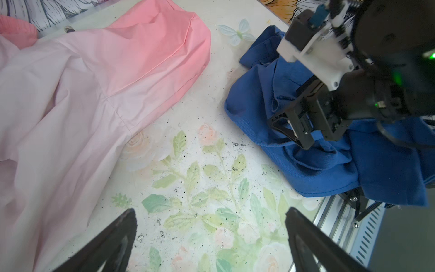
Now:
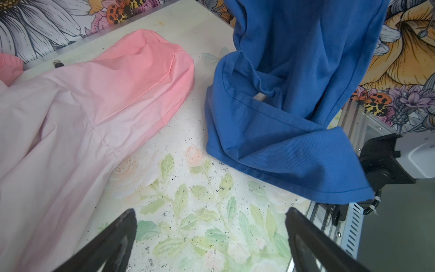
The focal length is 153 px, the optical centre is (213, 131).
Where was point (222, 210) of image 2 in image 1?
[233, 190]
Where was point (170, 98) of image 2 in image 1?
[184, 72]
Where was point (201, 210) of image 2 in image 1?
[212, 189]
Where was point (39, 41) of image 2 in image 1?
[52, 8]
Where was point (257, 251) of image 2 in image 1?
[268, 233]
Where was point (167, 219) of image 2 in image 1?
[178, 194]
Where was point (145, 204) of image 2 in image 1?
[157, 179]
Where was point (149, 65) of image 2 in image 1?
[163, 36]
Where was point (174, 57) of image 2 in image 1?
[190, 26]
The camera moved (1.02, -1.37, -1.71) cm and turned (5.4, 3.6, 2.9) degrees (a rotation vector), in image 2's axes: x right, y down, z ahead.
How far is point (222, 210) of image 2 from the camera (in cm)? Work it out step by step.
In image 1: (233, 190)
Lens distortion: small, but non-square pixels can throw off triangulation
Depth ≈ 32.1 cm
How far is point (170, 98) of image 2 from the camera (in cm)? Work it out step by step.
In image 1: (184, 72)
Lens distortion: small
Without the rotation = (184, 72) rotated by (-5.4, -3.6, -2.9) degrees = (172, 89)
Shift in y = 89 − 98 = -9 px, too small to triangulate
Depth ≈ 36.7 cm
